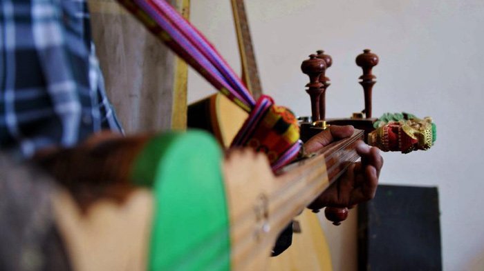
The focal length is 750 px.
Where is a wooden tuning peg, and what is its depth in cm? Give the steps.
Location: (367, 77)
Opposite edges: (366, 49), (368, 118)
Apparent span = √((368 - 366)² + (118 - 49)²) = 69 px
True span ≈ 7.5 cm
Distance from the camera = focal length · true span / apparent span = 750 · 7.5 / 69 = 81.5 cm
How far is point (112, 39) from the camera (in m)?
0.810
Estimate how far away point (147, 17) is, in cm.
46.3
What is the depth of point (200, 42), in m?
0.490
